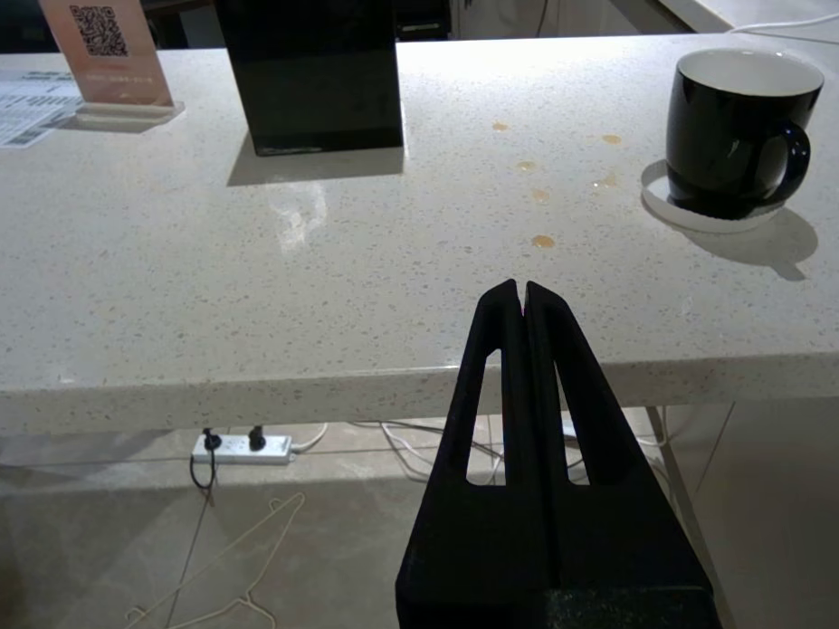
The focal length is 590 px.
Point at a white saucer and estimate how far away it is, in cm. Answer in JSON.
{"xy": [684, 218], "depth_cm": 42.5}
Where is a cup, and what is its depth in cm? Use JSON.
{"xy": [745, 93], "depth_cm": 37.8}
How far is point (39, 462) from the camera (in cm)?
135.0
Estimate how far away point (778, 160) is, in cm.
37.7
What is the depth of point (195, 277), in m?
0.39
